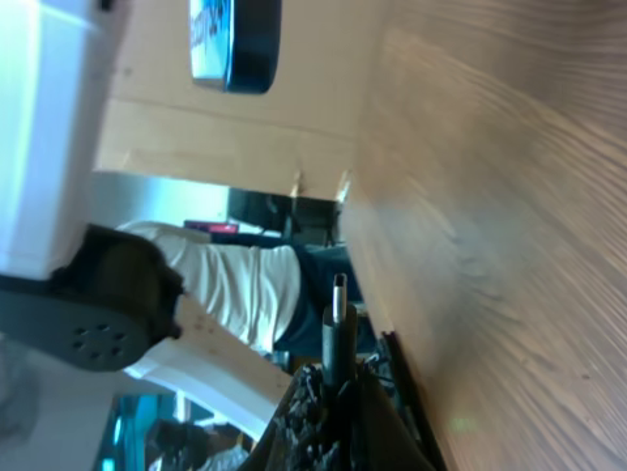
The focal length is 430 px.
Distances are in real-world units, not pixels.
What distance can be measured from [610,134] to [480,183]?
14.9cm

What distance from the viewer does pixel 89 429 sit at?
12.663 feet

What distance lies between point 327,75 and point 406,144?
0.858 ft

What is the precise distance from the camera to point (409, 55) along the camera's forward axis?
62.1 cm

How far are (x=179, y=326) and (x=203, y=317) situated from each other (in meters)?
0.028

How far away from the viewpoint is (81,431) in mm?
3840

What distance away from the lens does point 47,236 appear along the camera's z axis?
264mm

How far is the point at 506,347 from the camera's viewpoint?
1.154 ft

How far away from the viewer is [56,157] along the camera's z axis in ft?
0.794

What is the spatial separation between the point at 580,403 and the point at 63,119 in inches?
14.21

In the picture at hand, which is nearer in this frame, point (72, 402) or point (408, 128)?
point (408, 128)

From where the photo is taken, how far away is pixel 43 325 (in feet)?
0.929

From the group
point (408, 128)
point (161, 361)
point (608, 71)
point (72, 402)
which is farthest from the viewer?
point (72, 402)

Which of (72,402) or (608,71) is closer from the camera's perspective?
(608,71)

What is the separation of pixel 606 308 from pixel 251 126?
26.92 inches

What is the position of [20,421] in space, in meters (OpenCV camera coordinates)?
(-2.436, 1.555, 3.734)

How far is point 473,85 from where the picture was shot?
44.3 centimetres

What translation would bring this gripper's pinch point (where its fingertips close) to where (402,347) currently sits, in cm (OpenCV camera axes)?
(11.1, 11.3, 45.7)

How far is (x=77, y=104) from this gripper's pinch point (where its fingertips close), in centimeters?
21.5

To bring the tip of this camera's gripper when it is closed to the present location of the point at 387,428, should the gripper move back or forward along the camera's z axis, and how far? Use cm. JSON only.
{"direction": "back", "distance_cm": 3.0}

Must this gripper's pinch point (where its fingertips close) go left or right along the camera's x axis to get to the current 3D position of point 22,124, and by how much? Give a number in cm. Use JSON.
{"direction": "left", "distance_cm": 15.8}

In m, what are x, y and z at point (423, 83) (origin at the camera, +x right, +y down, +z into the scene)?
(0.151, -0.207, 0.565)

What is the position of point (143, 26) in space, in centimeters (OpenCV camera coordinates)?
(-27.4, -33.8, 70.5)

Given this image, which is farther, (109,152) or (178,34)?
(109,152)

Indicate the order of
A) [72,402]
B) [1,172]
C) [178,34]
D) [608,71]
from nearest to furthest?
[1,172] < [608,71] < [178,34] < [72,402]

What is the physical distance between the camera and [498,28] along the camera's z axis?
1.337ft

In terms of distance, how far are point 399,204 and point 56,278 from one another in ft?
1.436
